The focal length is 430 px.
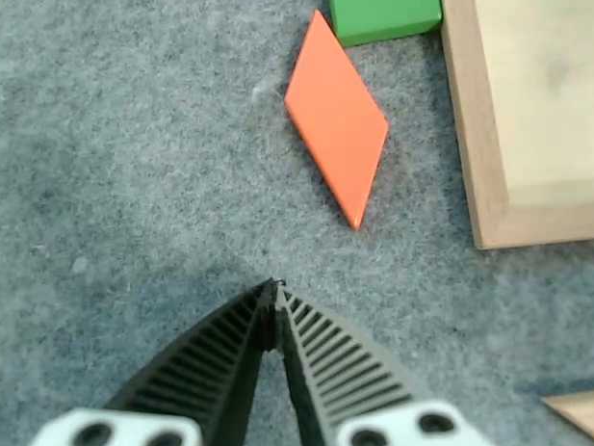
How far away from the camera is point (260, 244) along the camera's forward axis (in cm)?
14.3

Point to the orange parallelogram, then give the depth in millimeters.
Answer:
(336, 118), 136 millimeters

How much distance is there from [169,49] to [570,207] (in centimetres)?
14.3

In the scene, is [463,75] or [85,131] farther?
[85,131]

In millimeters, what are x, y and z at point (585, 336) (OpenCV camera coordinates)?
(82, 32, 123)

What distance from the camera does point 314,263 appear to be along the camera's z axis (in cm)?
14.0

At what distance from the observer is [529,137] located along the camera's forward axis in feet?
0.437

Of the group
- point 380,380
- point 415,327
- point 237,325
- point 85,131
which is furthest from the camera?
point 85,131

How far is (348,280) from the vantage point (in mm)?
137

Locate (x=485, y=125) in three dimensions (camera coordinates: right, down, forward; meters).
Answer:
(0.057, -0.029, 0.132)

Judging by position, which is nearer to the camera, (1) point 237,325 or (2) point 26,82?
(1) point 237,325

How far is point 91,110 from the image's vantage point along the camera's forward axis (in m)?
0.163

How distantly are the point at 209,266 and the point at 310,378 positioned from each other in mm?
70

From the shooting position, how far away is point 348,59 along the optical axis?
0.140 m

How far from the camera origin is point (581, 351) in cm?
12.3

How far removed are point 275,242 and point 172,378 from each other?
0.208 feet

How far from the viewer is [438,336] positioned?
0.130 meters

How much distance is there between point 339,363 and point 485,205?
0.226 feet
